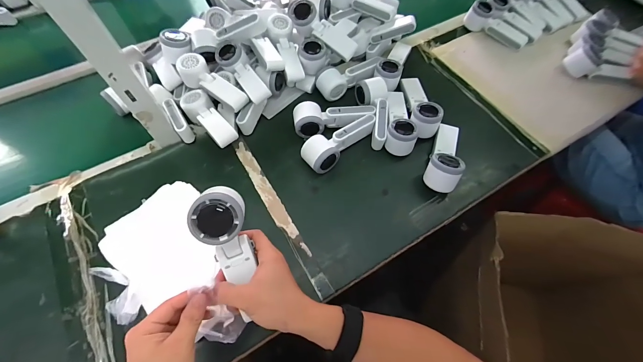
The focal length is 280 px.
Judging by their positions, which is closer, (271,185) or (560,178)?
(271,185)

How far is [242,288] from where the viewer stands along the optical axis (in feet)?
1.067

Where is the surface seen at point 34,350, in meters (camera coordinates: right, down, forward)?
(-0.419, 0.247, 0.412)

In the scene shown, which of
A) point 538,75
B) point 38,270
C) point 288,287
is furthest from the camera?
point 538,75

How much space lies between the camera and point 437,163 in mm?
493

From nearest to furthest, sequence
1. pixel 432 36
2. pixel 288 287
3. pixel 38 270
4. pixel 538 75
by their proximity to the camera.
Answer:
pixel 288 287
pixel 38 270
pixel 538 75
pixel 432 36

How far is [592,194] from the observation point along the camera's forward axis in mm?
681

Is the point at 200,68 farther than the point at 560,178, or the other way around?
the point at 560,178

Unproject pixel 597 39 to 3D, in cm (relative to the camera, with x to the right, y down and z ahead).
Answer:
(60.3, -31.0, 61.9)

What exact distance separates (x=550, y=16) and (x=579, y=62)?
243 mm

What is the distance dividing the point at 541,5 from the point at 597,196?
0.514 metres

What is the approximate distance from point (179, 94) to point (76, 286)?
1.304ft

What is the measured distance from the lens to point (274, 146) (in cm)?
58.1

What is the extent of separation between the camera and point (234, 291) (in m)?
0.324

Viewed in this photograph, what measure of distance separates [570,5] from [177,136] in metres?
1.066

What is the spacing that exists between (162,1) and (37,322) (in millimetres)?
978

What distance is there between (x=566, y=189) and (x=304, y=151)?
74.9 centimetres

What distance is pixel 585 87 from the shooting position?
0.643 m

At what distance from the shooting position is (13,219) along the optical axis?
503mm

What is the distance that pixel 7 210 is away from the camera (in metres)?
0.514

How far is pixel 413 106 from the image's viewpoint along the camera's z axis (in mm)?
594

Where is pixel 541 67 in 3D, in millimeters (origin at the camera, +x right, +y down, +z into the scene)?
(510, -262, 654)
